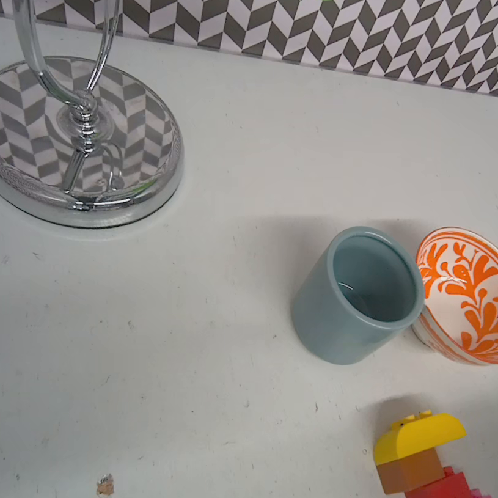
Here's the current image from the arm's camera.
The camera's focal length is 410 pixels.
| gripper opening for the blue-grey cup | 68 mm |
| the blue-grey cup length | 98 mm |
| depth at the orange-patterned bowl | 373 mm |
